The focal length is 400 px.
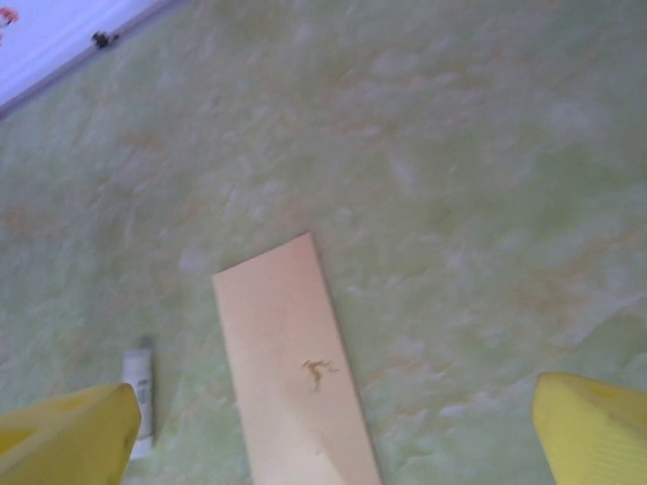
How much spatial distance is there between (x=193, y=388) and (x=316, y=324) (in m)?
0.14

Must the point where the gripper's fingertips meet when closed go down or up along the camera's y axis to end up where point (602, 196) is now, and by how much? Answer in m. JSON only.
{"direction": "up", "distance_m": 0.066}

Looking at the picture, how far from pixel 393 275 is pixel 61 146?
0.50 metres

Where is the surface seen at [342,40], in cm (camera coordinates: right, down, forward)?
(1.4, -18.1, 35.1)

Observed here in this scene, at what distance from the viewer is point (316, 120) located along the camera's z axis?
0.35 meters

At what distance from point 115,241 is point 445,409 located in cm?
38.8

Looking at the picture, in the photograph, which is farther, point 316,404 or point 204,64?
point 204,64

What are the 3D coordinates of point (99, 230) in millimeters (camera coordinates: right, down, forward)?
(-270, -15, 466)

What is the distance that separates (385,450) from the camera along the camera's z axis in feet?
0.92

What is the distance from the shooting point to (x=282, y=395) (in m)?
0.32

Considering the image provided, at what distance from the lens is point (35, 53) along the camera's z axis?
1.794 feet

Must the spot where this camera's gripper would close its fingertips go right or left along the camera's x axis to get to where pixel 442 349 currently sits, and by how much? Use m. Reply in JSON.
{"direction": "right", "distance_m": 0.079}

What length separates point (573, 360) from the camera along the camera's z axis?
9.40 inches

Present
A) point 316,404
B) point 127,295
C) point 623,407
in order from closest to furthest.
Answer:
point 623,407 < point 316,404 < point 127,295

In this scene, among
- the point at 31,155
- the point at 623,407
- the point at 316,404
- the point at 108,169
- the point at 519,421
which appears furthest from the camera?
the point at 31,155

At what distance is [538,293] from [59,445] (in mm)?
260

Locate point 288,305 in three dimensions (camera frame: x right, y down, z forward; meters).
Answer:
(-0.032, 0.052, 0.332)

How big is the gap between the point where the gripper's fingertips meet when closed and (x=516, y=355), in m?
0.20

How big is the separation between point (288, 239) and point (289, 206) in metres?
0.03

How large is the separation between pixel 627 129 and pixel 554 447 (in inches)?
9.46

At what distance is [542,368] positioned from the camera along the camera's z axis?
0.24 meters

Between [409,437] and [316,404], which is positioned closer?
[409,437]

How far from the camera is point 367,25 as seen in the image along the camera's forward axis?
341mm

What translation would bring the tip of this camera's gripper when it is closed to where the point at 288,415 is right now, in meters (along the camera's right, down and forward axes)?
(-0.032, 0.102, 0.222)

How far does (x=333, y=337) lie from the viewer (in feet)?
1.02

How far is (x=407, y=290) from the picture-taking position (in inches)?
11.45

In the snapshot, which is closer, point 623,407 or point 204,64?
point 623,407
